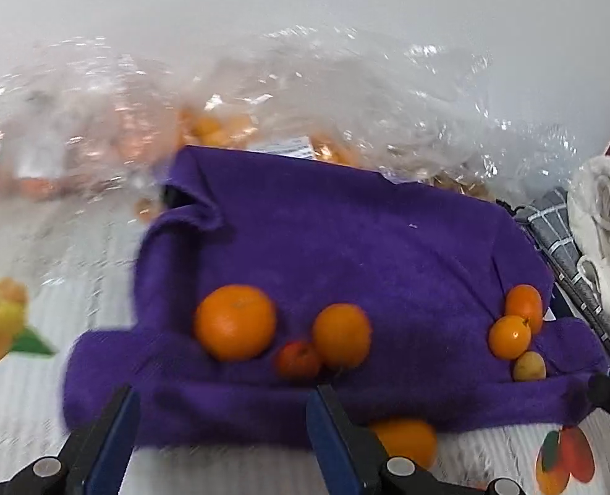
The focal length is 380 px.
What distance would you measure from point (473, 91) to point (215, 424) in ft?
1.24

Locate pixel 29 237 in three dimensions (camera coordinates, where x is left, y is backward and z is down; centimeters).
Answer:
(18.7, -21.1, -1.2)

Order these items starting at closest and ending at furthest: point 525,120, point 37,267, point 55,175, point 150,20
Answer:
point 37,267, point 55,175, point 150,20, point 525,120

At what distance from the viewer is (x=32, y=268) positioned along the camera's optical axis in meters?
0.19

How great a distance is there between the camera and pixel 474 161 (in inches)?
13.69

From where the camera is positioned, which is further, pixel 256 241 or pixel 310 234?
pixel 310 234

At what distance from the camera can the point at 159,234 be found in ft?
0.63

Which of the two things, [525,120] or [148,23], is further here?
[525,120]

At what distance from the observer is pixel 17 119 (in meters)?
0.21

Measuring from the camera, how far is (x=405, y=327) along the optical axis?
0.24 m

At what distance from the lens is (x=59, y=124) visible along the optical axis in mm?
227

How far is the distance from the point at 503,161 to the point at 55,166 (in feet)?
1.31

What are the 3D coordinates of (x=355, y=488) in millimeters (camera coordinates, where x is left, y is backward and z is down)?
(-13, -70, 51)

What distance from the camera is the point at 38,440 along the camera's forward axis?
0.408 ft

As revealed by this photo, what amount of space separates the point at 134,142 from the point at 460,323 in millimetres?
273

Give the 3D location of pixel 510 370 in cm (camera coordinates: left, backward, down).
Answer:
(-15.4, -23.9, 8.2)

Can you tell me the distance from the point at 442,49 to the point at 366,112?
0.11 meters

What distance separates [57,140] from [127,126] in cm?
5.4

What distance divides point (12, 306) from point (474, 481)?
29.0cm

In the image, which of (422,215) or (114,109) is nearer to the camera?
(114,109)

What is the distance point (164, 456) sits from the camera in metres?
0.14

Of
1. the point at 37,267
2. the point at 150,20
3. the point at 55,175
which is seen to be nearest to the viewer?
the point at 37,267

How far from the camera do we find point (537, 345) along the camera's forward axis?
268 mm
